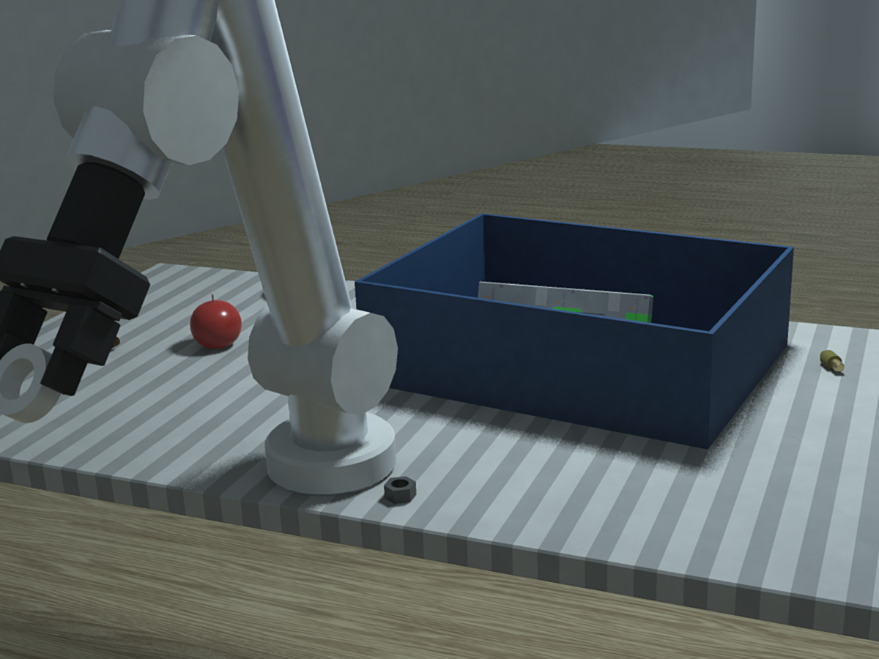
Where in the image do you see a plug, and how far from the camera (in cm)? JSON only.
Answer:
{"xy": [831, 360], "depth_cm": 133.0}

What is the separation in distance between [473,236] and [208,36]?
2.187ft

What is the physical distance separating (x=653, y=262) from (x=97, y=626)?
133.3 cm

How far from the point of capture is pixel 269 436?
1.155 meters

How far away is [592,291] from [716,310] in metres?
0.227

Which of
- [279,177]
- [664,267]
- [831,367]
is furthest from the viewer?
[664,267]

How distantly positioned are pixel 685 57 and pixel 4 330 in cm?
568.0

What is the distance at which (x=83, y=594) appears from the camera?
2.325 meters

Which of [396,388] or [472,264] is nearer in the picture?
[396,388]

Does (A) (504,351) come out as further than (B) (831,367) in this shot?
No

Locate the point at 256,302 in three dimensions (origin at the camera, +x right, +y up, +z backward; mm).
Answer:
(-248, 37, -1632)

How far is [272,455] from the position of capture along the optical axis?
44.18 inches

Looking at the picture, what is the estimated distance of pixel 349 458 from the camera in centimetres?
110.3

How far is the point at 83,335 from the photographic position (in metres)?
0.839

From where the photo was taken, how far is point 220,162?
15.398 feet

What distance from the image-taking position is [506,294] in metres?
1.305

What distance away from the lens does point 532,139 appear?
5659mm

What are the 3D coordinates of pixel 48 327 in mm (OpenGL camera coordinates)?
(-509, 2, -1569)
